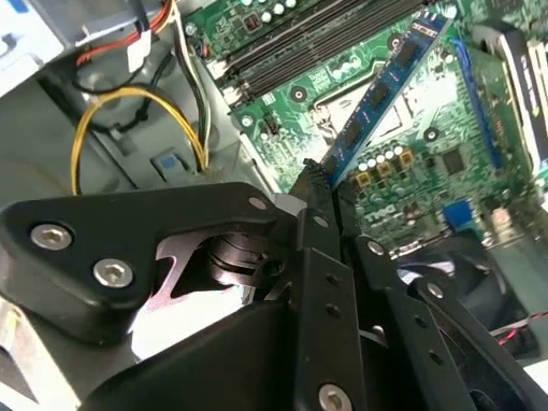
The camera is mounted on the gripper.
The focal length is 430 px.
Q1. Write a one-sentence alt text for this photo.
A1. A black robotic gripper holds a blue memory module above a green motherboard inside a computer case.

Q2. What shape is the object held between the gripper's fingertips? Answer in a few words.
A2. A long, thin rectangle

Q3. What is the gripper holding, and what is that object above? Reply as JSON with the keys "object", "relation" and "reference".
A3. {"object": "blue memory module", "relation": "above", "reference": "green motherboard"}

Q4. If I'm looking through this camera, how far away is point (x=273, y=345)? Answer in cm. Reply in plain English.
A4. Its depth is about 7.6cm.

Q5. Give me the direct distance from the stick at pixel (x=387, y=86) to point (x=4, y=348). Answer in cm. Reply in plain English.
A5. It comes to 13.6cm.

